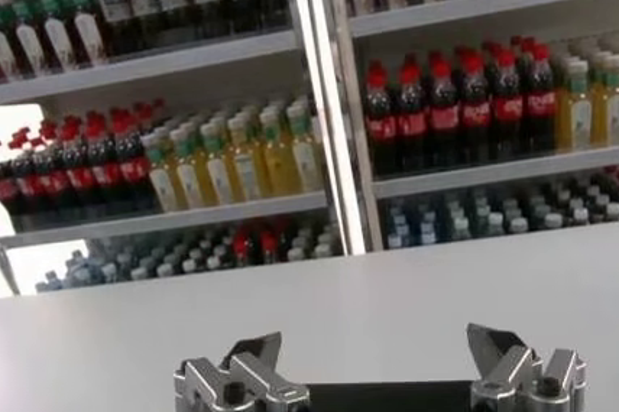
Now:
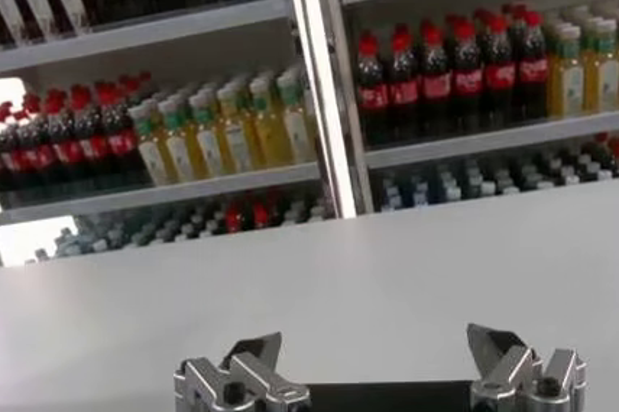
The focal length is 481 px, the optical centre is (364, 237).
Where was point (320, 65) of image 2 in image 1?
[329, 94]
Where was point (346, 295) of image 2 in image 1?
[346, 340]
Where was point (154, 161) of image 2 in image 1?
[164, 187]
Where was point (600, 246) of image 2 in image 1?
[605, 294]
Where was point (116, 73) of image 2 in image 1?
[131, 100]
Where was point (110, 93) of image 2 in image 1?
[124, 120]
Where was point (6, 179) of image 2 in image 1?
[20, 204]
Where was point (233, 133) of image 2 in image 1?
[242, 162]
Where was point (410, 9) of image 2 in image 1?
[419, 41]
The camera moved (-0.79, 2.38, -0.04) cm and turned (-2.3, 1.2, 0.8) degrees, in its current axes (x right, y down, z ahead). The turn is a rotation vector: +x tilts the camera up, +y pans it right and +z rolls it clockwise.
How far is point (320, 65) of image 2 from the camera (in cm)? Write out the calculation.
In image 1: (329, 94)
Lens distortion: small
Corrected for the turn = (329, 94) rotated by (2.3, -1.2, -0.8) degrees = (316, 73)
Parallax in y = 73 - 65 = 8 px, too small to triangulate
Estimated depth: about 93.7 cm
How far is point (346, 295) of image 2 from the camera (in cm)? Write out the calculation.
In image 1: (346, 340)
Lens distortion: small
Corrected for the turn = (346, 340) rotated by (2.3, -1.2, -0.8) degrees = (337, 320)
Parallax in y = 320 - 295 = 25 px
Pixels from centre = 320 - 237 = 83 px
Depth = (focal length * move down - pixels from centre * move ahead) / parallax = (481 * 2.38 - 83 * (-0.04)) / 25 = (1144.78 - (-3.32)) / 25 = 1148.1 / 25 = 45.9 cm
